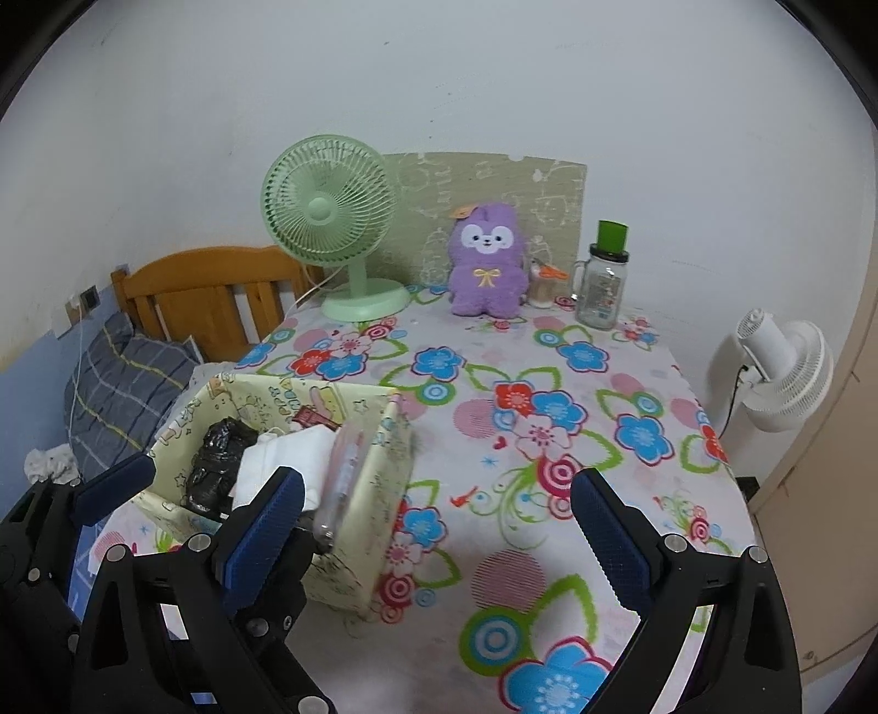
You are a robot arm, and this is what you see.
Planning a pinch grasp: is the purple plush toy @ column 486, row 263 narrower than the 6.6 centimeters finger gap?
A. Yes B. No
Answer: B.
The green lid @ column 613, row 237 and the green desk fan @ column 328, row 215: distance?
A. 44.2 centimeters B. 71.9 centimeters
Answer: A.
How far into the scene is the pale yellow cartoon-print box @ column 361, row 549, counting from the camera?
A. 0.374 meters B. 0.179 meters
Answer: B.
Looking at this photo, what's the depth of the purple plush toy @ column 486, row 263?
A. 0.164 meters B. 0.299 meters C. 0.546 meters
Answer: C.
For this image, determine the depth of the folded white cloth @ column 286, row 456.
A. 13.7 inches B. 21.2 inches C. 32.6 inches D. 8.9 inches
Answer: D.
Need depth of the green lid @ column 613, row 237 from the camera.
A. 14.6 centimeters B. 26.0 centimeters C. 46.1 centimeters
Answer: C.
